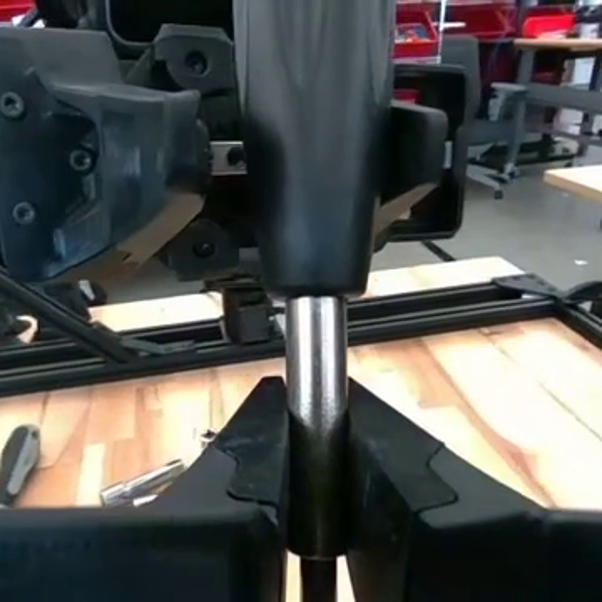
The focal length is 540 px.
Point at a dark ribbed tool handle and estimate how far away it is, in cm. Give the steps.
Position in the image: (311, 42)
Edge pixels: (246, 147), (382, 147)
Span in pixels = 382 - 246 = 136 px
Real span: about 2.2 cm
Depth = focal length * real span / span in pixels = 540 * 2.2 / 136 = 8.7 cm
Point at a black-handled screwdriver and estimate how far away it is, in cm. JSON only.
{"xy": [17, 462], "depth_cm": 44.1}
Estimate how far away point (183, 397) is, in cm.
54.4
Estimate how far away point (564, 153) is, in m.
3.741
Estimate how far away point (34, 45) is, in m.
0.118
